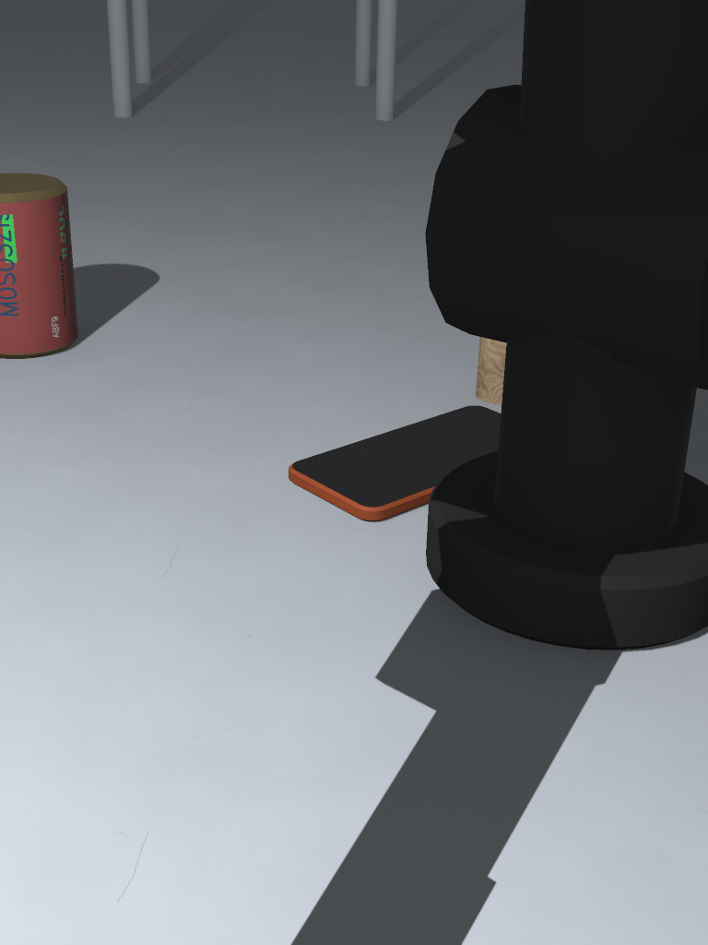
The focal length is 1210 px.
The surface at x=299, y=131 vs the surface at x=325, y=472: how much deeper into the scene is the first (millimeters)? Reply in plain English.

The distance from the camera to the surface at x=299, y=131 exceeds that to the surface at x=325, y=472 by 1034 mm.

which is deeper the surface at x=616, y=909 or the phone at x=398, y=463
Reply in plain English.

From the camera's viewpoint, the farther of the surface at x=616, y=909 and the phone at x=398, y=463 is the phone at x=398, y=463.

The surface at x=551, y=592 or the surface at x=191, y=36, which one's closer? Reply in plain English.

Between the surface at x=191, y=36 and the surface at x=551, y=592, the one more in the foreground is the surface at x=551, y=592.

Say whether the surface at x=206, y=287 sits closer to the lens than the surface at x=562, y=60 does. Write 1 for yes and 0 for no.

0

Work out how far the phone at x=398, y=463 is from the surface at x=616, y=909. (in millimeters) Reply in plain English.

Measured point to point, the phone at x=398, y=463 and the surface at x=616, y=909 are 316 mm apart.

